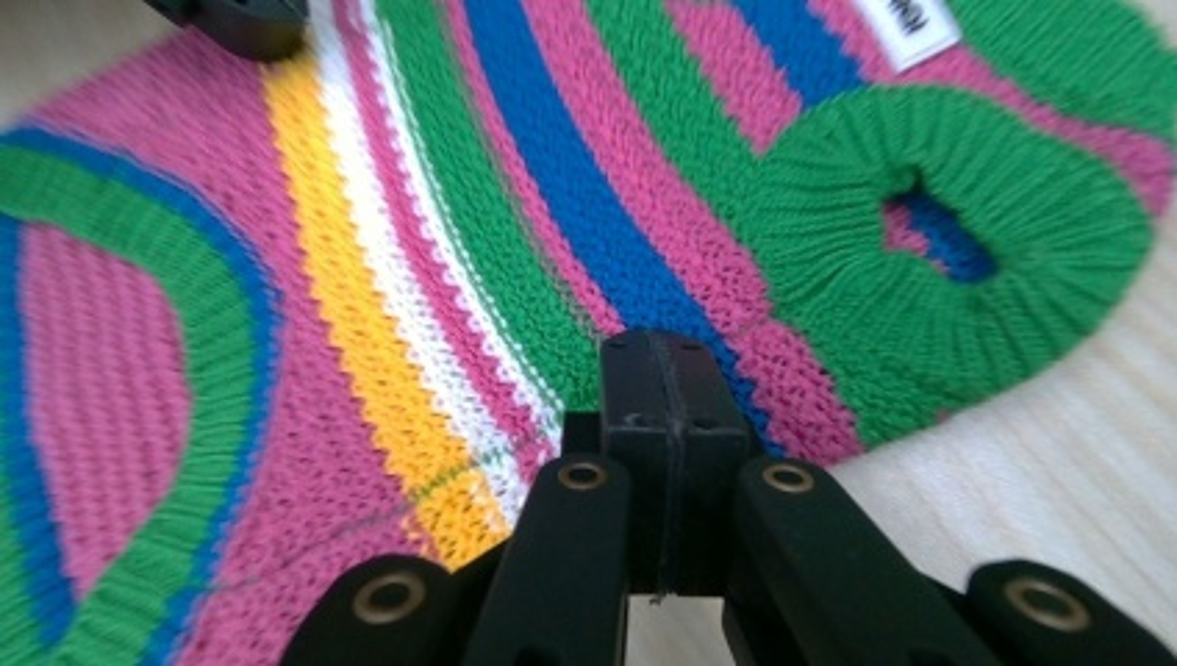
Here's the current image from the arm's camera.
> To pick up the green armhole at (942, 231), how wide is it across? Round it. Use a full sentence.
To fit around the green armhole at (942, 231), the fingers should spread 6 centimetres.
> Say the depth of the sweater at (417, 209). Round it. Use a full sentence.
The image puts the sweater at (417, 209) at a depth of 14 centimetres.
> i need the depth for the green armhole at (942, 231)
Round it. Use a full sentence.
The green armhole at (942, 231) is at a depth of 12 centimetres.
